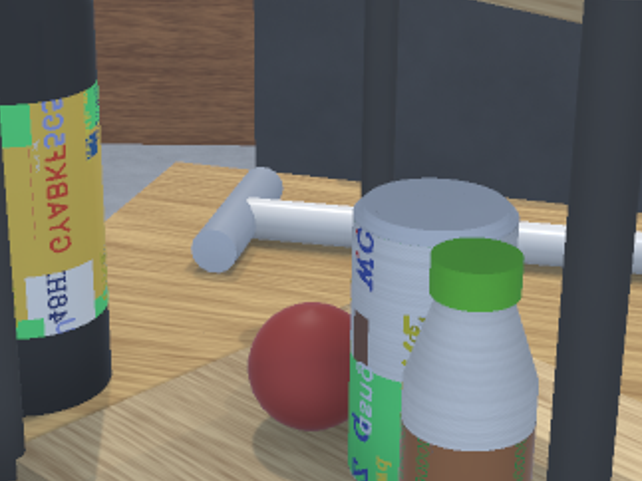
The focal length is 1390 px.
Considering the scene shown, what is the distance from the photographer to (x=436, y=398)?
17.35 inches

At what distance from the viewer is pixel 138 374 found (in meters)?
0.693

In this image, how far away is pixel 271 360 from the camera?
598 mm

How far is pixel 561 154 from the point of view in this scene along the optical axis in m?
1.115

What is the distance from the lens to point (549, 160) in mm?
1120

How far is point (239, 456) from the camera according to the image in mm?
604

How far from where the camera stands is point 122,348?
2.357 feet

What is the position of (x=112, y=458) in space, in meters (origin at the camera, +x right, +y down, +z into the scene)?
(-0.089, 0.093, 0.603)

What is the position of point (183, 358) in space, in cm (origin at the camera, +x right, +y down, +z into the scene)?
(-6.9, 5.9, 70.8)

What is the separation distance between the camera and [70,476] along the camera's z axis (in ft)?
1.936

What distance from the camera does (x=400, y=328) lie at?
0.534 m
